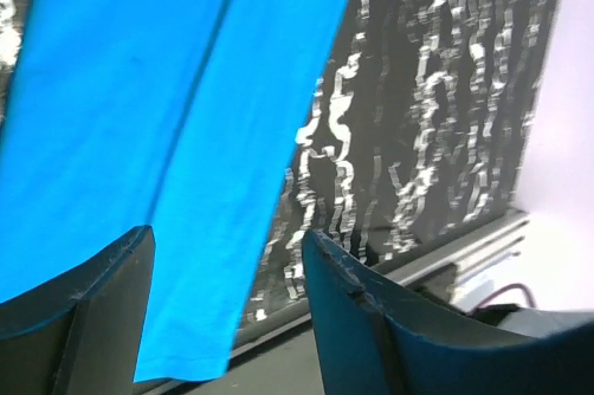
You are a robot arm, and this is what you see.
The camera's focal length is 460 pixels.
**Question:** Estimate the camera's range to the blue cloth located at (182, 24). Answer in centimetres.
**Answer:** 30.1

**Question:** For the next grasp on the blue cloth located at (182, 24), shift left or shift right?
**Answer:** left

